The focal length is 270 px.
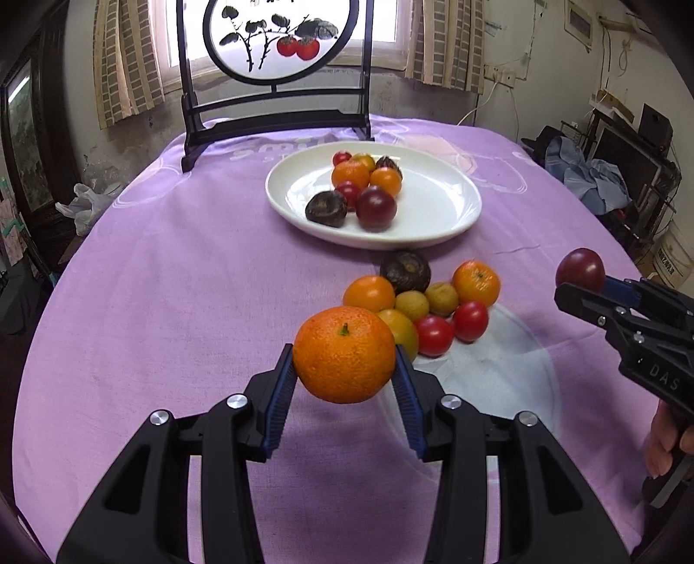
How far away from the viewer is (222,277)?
223 millimetres

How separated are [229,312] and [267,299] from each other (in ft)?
0.11

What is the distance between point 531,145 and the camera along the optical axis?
926mm

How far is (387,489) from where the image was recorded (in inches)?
4.77

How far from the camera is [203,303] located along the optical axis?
203 millimetres

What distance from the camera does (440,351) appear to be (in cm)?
17.1

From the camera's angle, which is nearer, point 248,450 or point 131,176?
point 248,450

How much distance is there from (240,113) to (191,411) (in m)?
1.14

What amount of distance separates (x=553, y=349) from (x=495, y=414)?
93 mm

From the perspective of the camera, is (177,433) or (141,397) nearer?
(177,433)

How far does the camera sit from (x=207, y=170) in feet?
1.21

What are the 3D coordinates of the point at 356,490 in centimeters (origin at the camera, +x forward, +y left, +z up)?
(12.1, -0.8, -11.9)

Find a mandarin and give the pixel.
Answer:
(344,354)

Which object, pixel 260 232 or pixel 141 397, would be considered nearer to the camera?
pixel 141 397

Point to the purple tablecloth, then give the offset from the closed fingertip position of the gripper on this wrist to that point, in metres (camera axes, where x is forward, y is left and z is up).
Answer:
(182, 278), offset (0.089, 0.152, 0.042)

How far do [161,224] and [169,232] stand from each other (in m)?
0.03

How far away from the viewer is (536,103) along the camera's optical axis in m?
0.86

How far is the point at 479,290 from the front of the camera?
19.2 cm

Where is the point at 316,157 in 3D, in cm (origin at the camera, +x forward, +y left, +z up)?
(35.1, 3.8, 18.5)
